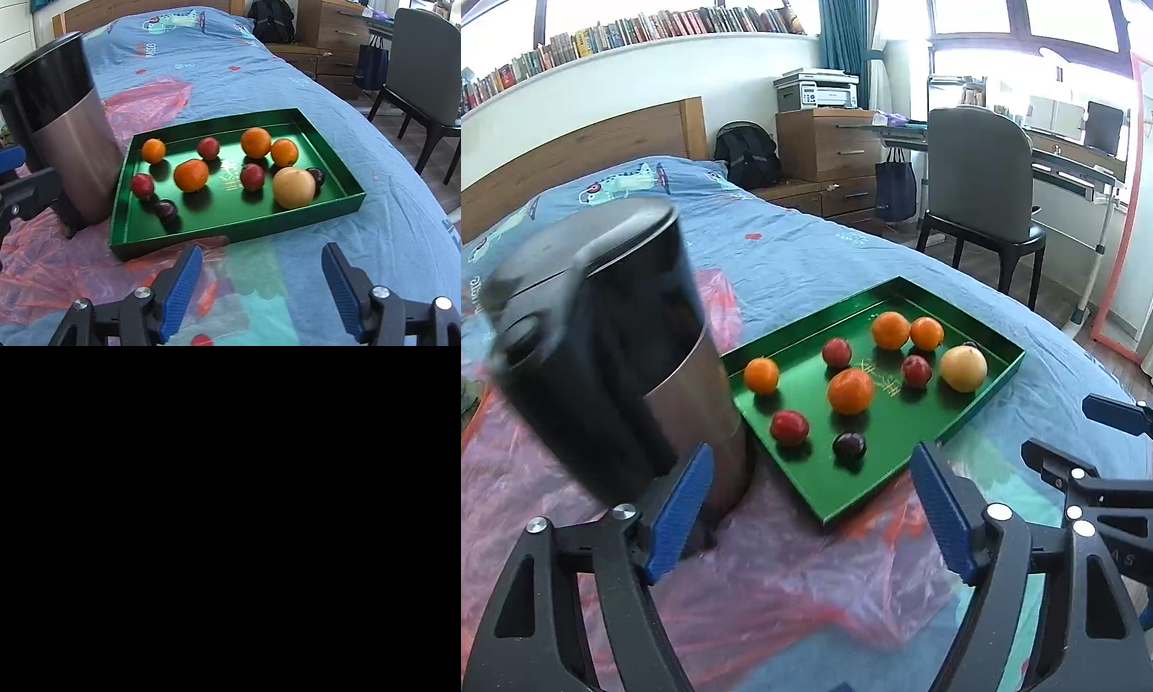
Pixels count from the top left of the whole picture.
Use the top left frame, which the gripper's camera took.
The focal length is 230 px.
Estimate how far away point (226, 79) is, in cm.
59.5
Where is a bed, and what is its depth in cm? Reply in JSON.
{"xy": [398, 234], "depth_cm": 23.3}
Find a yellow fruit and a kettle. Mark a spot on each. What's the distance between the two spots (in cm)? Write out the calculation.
Yellow fruit: pixel (293, 187), depth ≈ 25.6 cm
Kettle: pixel (70, 137), depth ≈ 18.0 cm
Gap in the image plane ≈ 24.8 cm
Depth gap = 25.6 − 18.0 = 7.6 cm
Total distance = √(gap in the image plane² + depth gap²) = √(24.8² + 7.6²) = 25.9 cm
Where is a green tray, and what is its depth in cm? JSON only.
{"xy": [178, 237], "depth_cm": 21.2}
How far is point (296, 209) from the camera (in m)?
0.24
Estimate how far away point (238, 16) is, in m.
1.36
